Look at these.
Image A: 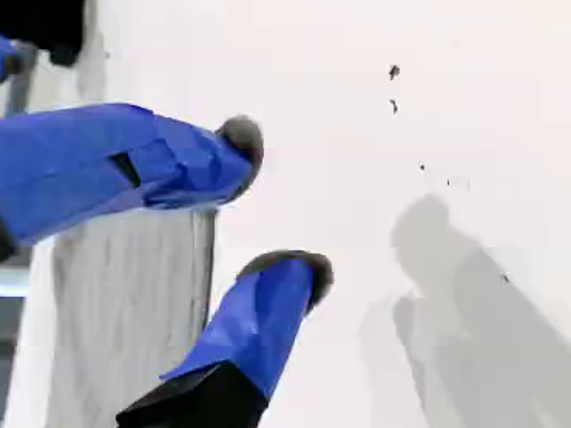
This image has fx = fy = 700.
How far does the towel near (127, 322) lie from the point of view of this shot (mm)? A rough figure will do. 374mm.
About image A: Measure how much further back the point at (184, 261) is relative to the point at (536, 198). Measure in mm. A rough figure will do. 175mm.
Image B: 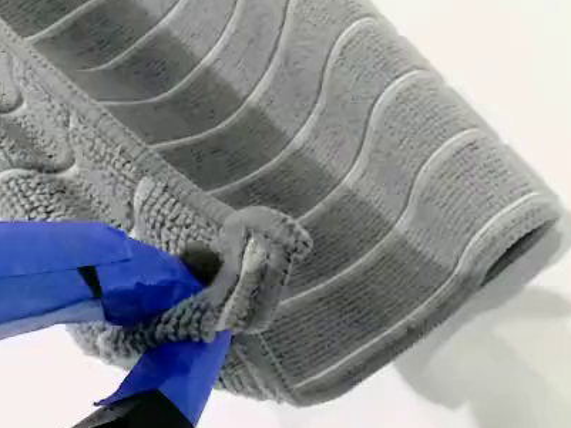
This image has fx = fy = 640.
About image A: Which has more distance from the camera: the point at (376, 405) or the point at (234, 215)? The point at (234, 215).
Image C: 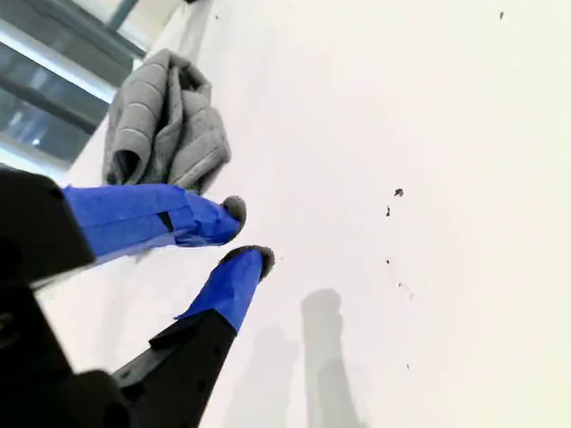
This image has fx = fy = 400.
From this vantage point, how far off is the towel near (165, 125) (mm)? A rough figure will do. 327mm.
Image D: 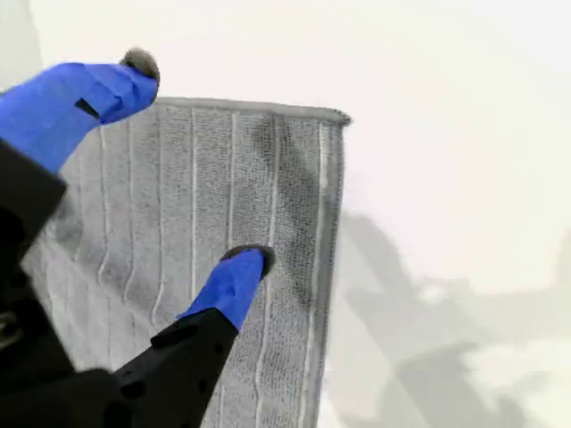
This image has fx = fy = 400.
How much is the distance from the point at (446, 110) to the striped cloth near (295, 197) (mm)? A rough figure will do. 77mm.
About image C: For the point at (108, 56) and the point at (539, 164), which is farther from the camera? The point at (108, 56).
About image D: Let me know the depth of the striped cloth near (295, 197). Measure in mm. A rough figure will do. 194mm.
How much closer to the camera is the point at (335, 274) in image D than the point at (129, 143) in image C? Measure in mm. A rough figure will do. 110mm.
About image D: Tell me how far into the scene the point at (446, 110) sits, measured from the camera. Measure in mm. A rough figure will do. 148mm.
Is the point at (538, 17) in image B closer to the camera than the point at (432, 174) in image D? No.
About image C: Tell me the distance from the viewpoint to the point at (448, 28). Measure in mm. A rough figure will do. 177mm.
